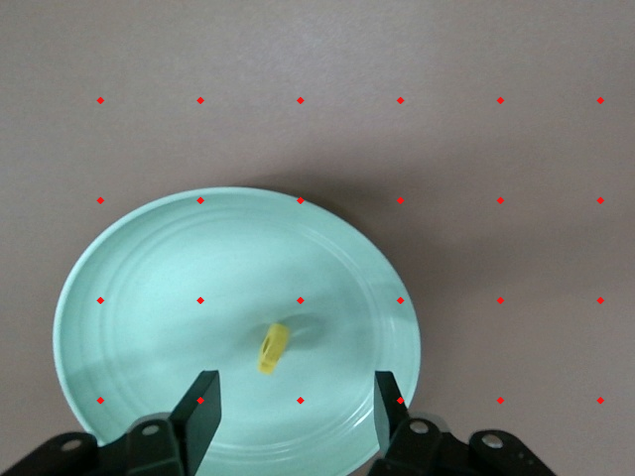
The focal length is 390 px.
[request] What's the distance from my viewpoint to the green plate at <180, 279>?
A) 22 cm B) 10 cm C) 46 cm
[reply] A
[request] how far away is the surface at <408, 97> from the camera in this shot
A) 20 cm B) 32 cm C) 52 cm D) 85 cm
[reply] A
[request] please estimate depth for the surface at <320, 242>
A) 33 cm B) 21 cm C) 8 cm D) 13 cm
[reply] B
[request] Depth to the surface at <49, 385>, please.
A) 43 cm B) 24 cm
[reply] B
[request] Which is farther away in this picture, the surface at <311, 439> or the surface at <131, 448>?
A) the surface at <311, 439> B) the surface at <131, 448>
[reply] A
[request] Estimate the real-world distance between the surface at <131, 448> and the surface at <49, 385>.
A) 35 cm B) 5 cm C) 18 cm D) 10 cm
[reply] C
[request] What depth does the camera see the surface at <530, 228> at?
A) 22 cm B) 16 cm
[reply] A
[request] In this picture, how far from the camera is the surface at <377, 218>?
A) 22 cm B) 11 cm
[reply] A
